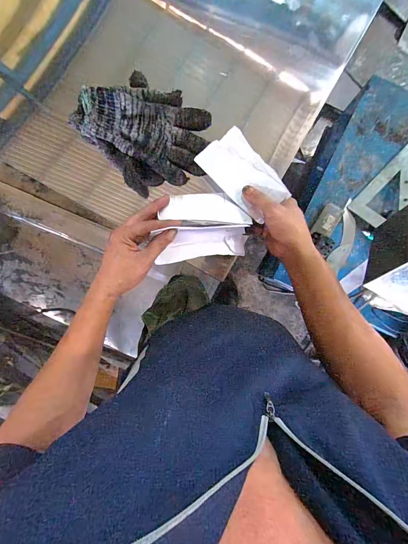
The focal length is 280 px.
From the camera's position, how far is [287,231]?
0.407 m

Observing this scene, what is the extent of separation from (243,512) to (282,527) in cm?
2.3

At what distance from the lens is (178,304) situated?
0.636m

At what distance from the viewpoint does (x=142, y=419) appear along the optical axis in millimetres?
389

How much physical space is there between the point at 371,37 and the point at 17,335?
2.311 meters

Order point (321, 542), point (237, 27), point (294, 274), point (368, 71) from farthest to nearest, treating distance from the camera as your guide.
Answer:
point (368, 71), point (237, 27), point (294, 274), point (321, 542)

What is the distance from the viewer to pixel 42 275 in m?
1.450

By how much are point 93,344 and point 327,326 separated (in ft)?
1.057

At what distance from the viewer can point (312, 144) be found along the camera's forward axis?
1368mm

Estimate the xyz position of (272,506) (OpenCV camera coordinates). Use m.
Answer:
(0.040, 0.135, 0.162)

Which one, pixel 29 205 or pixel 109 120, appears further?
pixel 29 205

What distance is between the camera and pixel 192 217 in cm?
46.6

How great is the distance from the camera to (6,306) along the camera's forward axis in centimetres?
152.5

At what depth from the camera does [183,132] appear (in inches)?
18.94

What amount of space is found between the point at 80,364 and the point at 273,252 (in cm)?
32.5

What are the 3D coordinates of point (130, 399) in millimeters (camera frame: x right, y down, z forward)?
(-104, 181, 398)

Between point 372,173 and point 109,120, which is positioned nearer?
point 109,120

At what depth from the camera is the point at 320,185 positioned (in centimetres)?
91.9

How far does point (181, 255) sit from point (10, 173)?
53.67 inches

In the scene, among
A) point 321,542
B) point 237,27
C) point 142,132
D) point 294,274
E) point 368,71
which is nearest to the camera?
point 321,542

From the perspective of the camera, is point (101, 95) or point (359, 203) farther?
point (359, 203)

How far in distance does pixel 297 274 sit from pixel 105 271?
28.0 cm

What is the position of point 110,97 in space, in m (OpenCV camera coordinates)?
(-0.149, -0.278, 0.447)
